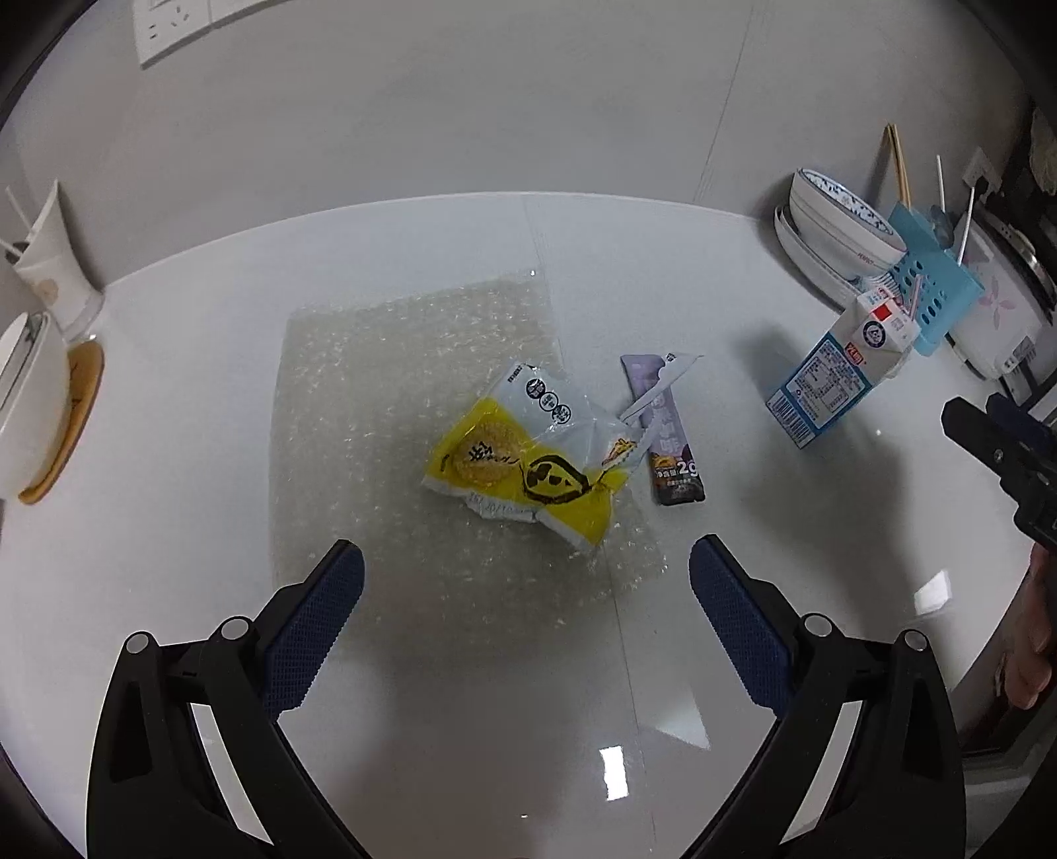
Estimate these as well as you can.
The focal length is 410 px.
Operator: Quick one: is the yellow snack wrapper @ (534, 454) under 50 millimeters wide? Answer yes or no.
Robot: No.
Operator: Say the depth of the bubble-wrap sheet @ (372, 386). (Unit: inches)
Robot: About 8.9 inches.
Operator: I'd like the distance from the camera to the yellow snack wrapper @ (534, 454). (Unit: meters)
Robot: About 0.189 meters.
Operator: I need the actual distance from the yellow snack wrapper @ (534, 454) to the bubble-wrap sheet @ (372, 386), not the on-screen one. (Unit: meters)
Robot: About 0.107 meters.
